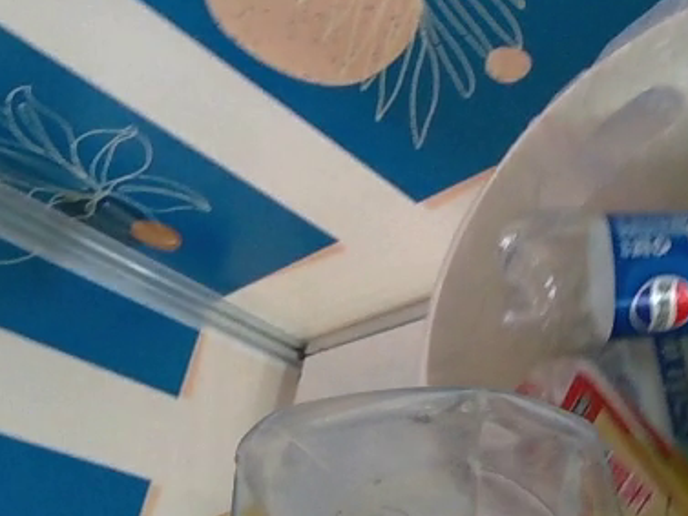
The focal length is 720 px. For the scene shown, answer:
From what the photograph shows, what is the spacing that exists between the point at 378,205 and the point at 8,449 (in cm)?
48.0

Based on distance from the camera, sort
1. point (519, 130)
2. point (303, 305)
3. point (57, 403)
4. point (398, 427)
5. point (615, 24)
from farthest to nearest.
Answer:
point (303, 305)
point (57, 403)
point (519, 130)
point (615, 24)
point (398, 427)

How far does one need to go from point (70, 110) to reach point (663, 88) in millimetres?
567

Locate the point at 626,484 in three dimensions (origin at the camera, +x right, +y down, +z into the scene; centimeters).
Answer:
(10.0, 8.1, 24.1)

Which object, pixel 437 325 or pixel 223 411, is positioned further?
pixel 223 411

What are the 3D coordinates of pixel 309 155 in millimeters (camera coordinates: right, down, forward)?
(-31, -97, 702)

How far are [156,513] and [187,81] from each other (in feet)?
1.739

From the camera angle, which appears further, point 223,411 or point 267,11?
point 223,411

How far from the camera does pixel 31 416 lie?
32.90 inches

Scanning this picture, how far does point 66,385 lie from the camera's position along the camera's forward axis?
2.853ft

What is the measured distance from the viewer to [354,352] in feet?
3.044

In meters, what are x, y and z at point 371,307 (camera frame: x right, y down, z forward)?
(0.037, 0.064, 0.928)

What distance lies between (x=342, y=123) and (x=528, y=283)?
0.384 metres

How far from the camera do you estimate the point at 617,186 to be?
36.3cm

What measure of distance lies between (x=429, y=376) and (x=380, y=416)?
241mm

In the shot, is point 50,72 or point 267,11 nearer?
point 267,11

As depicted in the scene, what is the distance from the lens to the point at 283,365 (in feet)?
3.494

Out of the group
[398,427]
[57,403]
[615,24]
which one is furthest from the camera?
[57,403]

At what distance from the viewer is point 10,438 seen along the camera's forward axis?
81.4 centimetres

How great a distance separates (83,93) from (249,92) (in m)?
0.165

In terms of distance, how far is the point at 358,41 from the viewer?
568 millimetres

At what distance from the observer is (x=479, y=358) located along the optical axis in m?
0.338

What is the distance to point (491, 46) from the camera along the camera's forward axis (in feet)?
1.774
